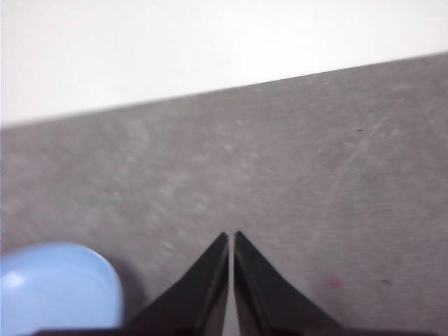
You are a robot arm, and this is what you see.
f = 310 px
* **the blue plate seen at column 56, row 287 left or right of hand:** left
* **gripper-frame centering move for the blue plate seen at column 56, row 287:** left 6 inches and down 6 inches
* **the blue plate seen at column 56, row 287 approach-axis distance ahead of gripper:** 5 inches
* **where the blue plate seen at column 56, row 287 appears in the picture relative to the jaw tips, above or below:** below
